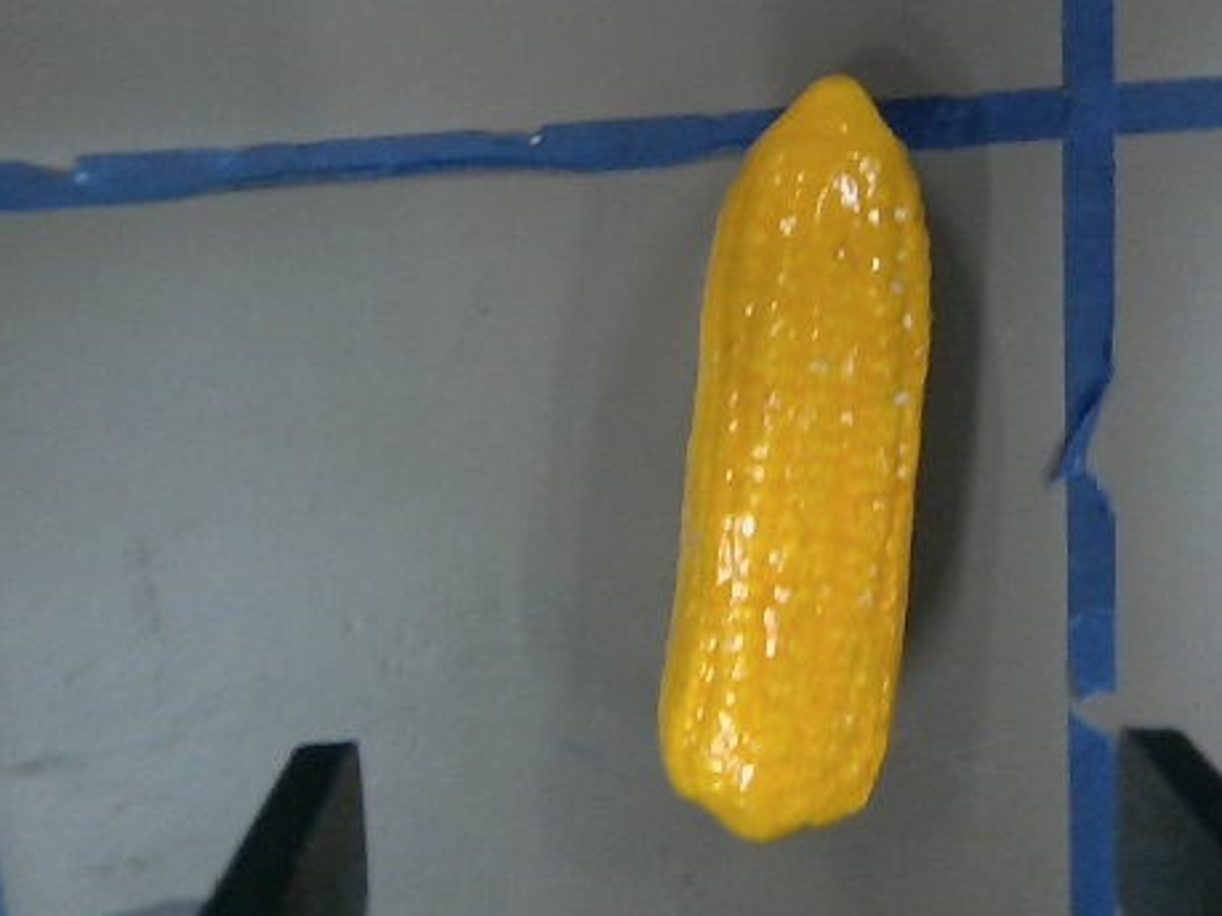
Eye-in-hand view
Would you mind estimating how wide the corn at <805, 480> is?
40 millimetres
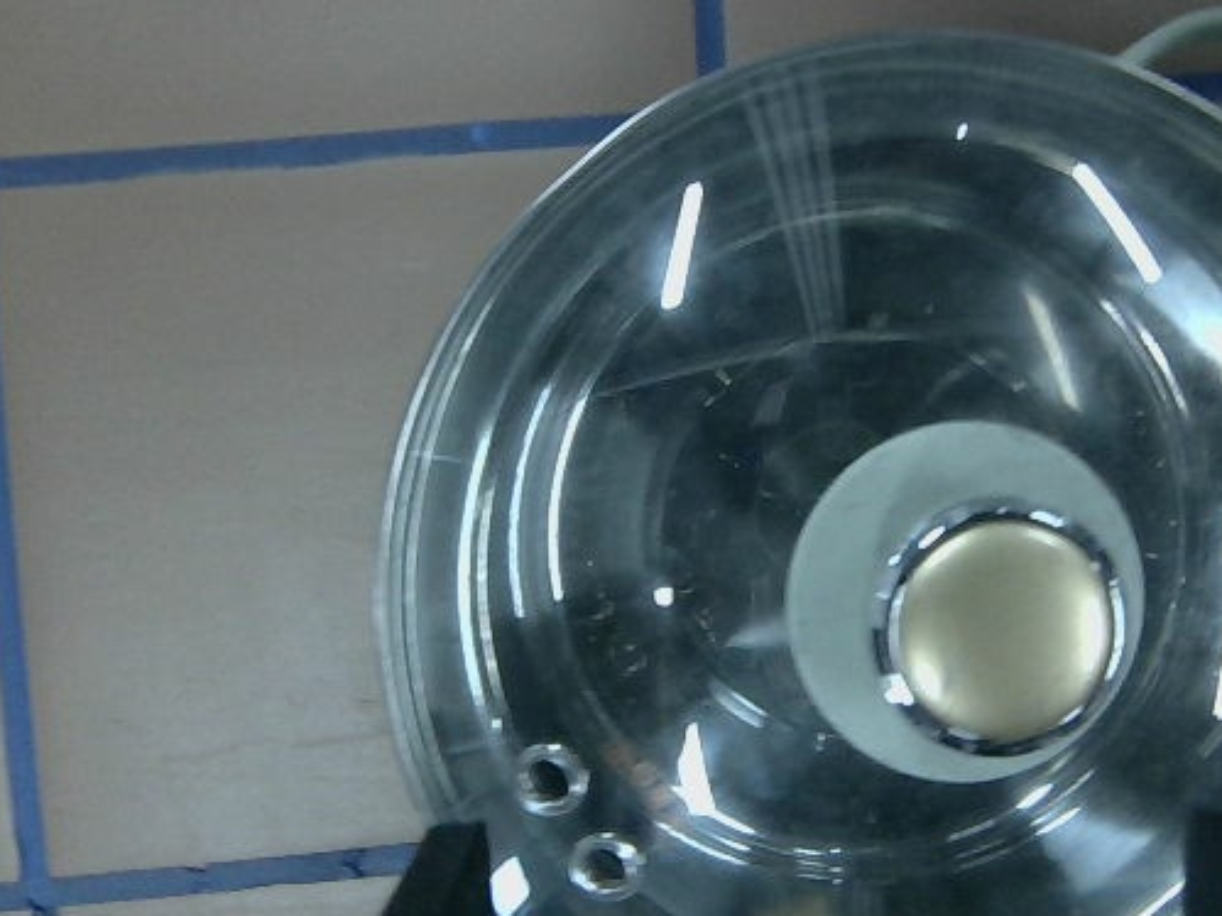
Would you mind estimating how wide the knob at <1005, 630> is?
37 millimetres
